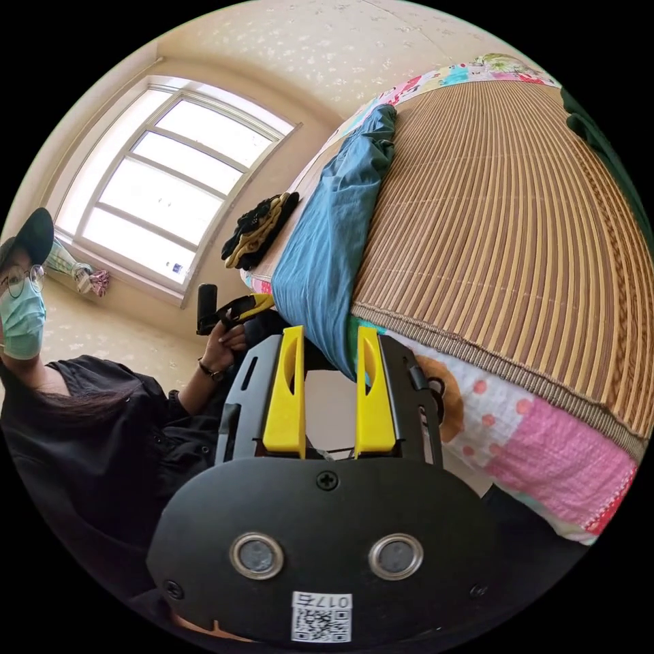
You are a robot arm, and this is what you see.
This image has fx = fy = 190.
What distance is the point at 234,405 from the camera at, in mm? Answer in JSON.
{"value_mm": 71}

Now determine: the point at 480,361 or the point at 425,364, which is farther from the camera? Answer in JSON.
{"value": "point at 425,364"}

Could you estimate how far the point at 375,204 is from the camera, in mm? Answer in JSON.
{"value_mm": 215}

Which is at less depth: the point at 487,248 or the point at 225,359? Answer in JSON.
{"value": "point at 487,248"}

